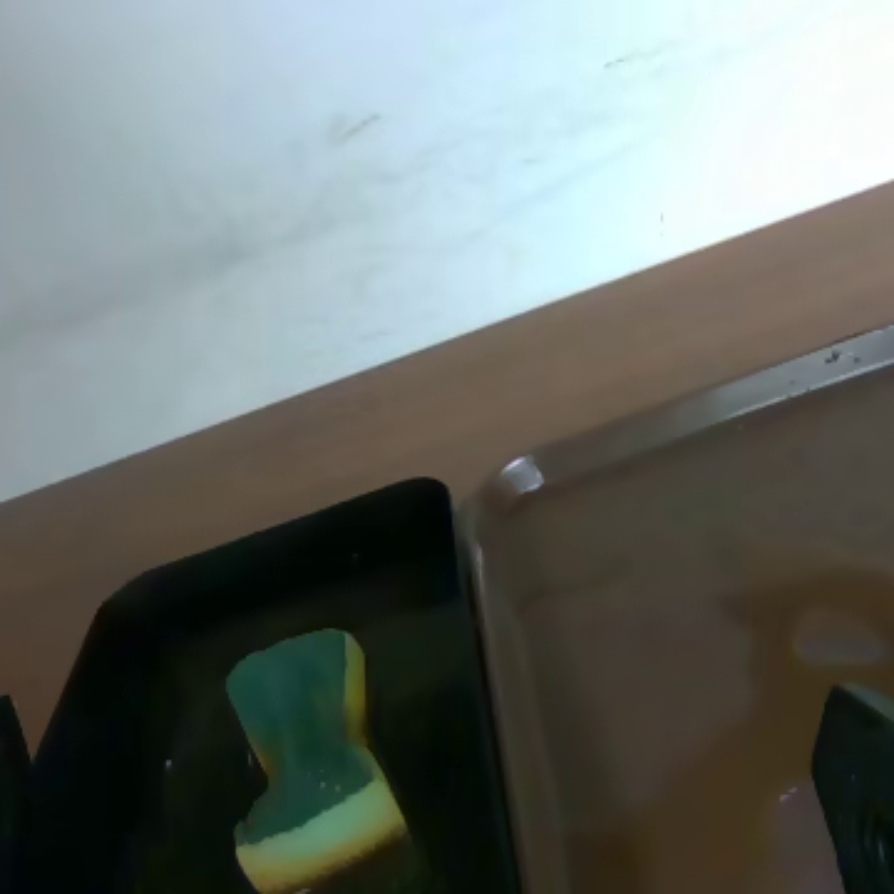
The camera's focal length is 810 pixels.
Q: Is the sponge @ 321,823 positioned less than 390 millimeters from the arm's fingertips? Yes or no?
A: yes
